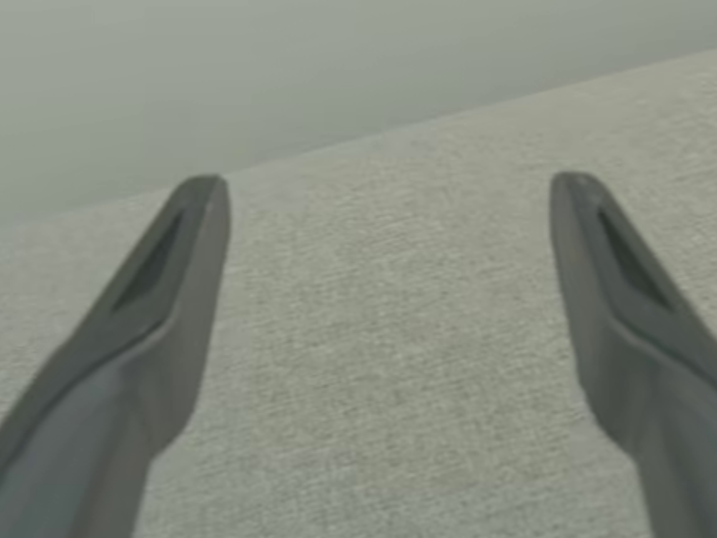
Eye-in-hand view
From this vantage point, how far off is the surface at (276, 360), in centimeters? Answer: 28.9 centimeters
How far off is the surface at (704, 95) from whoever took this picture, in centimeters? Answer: 36.7 centimeters
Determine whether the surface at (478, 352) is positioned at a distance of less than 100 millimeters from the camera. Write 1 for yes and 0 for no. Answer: 0
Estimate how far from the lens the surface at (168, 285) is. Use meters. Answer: 0.085 meters
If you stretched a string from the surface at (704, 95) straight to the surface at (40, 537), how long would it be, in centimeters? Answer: 36.9 centimeters
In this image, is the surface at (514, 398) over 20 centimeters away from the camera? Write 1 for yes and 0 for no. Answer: 1
